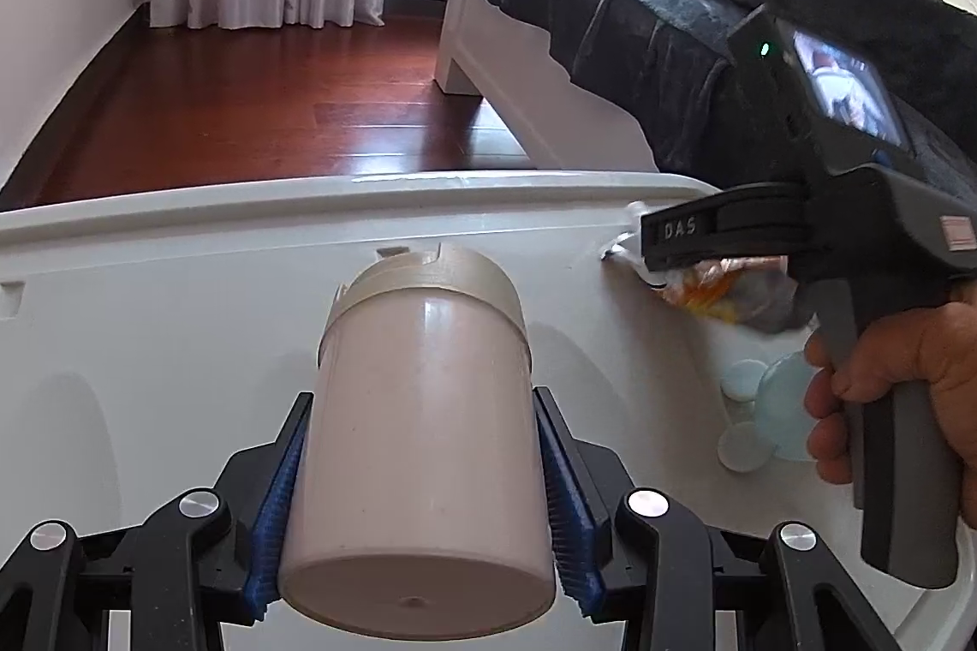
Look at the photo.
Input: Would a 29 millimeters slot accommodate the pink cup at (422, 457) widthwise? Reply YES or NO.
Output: NO
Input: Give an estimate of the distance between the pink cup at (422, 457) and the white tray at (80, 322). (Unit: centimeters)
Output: around 22.7 centimeters
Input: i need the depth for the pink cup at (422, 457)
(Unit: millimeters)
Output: around 78 millimeters
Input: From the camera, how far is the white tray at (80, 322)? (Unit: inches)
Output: around 8.8 inches
